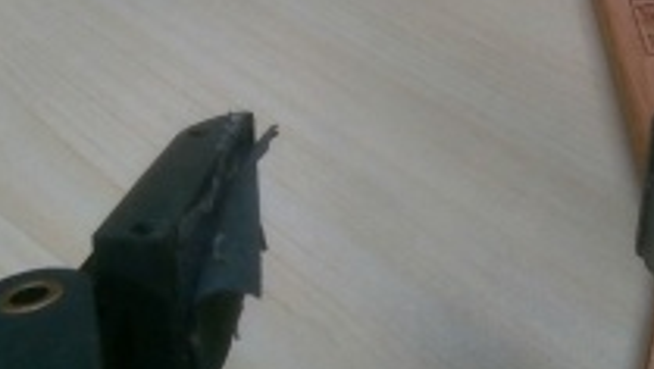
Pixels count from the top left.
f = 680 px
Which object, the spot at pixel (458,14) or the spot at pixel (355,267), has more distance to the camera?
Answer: Probably the spot at pixel (458,14).
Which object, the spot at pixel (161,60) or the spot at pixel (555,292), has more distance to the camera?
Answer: Probably the spot at pixel (161,60).
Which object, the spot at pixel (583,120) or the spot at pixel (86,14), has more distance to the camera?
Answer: Probably the spot at pixel (86,14).
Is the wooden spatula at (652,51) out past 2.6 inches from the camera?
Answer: yes
